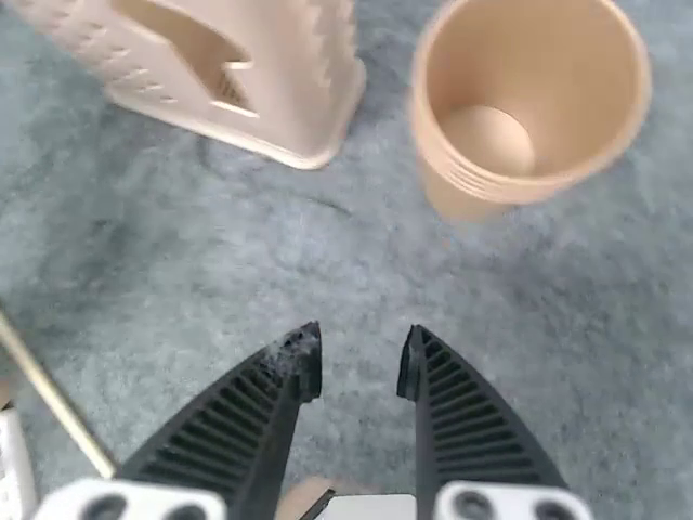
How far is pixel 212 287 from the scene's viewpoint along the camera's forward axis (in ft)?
0.874

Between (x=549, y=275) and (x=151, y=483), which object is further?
(x=549, y=275)

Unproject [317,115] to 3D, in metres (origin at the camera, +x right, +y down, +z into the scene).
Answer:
(-0.011, -0.066, 0.233)

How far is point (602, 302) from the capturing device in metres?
0.249

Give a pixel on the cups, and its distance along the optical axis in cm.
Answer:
[530,102], 23.2 cm

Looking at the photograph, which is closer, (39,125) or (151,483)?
(151,483)

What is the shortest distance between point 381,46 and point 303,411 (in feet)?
0.666

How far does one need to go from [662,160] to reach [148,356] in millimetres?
289

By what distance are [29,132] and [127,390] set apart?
6.36 inches

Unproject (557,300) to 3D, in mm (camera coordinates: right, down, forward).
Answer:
(110, 23, 251)

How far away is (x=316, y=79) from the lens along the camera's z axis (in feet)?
0.681

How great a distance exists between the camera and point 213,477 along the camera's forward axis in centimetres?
8.2

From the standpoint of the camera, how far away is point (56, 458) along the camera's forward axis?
26.2cm

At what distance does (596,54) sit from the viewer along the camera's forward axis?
0.175m

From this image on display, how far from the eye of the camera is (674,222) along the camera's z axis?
0.251 metres

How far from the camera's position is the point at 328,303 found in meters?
0.260

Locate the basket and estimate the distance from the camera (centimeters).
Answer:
(271,65), 17.4 centimeters

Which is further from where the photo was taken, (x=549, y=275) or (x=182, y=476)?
(x=549, y=275)

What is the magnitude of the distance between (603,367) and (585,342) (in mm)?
15
